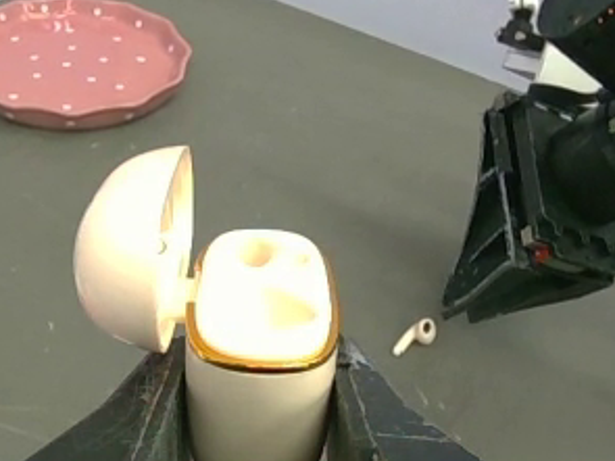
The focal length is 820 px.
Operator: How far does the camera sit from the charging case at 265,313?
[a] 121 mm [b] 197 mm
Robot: a
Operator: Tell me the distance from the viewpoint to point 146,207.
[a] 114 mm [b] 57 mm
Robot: a
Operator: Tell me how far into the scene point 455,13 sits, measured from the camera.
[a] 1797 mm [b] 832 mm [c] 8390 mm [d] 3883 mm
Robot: b
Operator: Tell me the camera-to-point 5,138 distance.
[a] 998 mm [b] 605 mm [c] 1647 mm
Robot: b
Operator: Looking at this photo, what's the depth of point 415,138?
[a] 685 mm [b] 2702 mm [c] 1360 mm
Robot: a
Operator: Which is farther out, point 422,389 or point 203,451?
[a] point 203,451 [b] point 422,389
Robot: b
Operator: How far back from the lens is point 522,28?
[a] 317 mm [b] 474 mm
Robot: b
